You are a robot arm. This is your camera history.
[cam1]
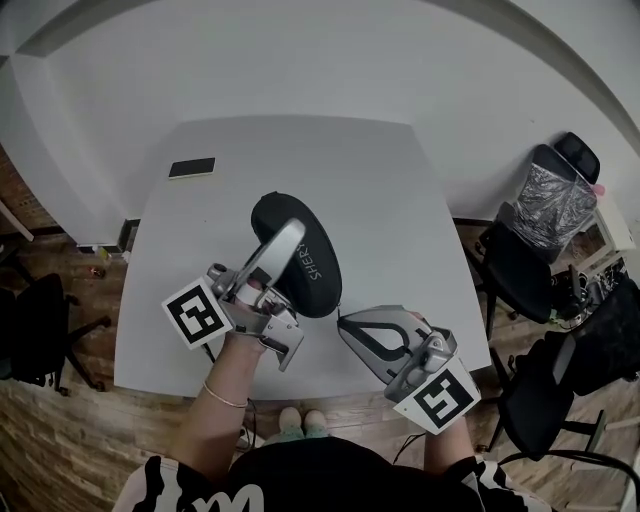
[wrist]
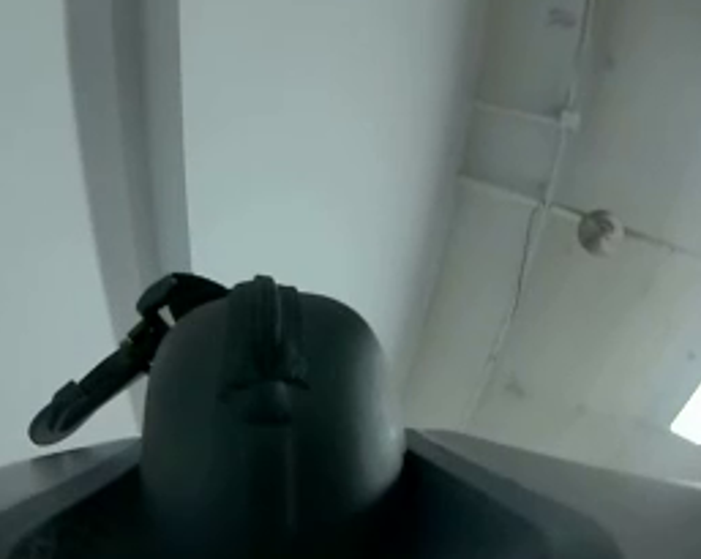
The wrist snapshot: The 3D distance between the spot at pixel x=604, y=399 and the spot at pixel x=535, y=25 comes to 7 ft.
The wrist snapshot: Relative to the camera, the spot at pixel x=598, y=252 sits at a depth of 6 ft.
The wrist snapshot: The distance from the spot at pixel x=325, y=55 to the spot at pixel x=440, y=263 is 5 ft.
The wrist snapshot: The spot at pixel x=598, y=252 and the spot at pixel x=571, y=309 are 2 ft apart.
